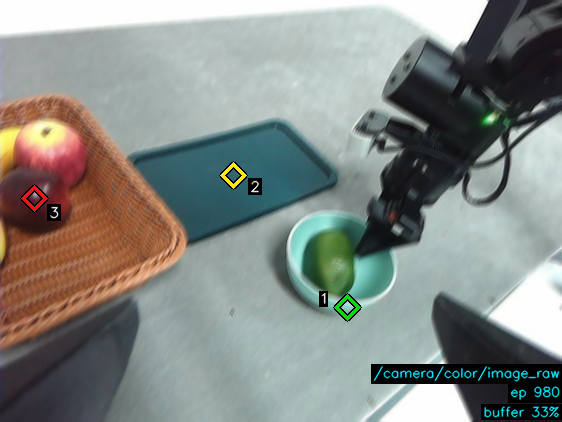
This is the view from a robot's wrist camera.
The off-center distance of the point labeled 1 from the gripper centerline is 59 mm to the right.
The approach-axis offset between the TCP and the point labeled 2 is 431 mm.
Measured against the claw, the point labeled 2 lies left.
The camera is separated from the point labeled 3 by 381 mm.
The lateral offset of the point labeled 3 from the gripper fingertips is 242 mm to the left.
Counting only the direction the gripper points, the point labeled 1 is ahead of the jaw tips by 237 mm.
